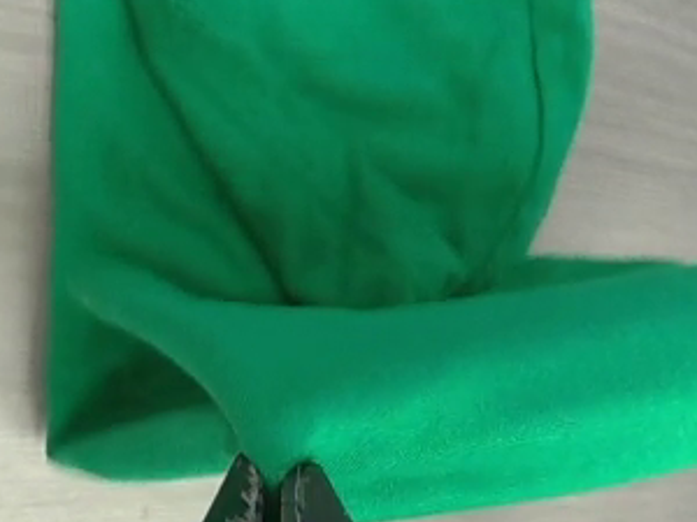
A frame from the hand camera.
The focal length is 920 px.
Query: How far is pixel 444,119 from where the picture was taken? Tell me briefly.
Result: Looks like 0.351 m.
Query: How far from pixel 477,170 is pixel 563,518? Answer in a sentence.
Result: That's roughly 0.198 m.
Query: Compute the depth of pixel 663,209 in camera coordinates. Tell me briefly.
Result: Somewhere near 0.441 m.
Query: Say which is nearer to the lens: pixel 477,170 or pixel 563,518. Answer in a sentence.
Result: The nearer one is pixel 477,170.
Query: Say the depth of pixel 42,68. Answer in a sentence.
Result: Its depth is about 0.276 m.
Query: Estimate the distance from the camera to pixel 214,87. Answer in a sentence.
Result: It's about 0.297 m away.
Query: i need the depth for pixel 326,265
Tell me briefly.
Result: Estimated at 0.326 m.
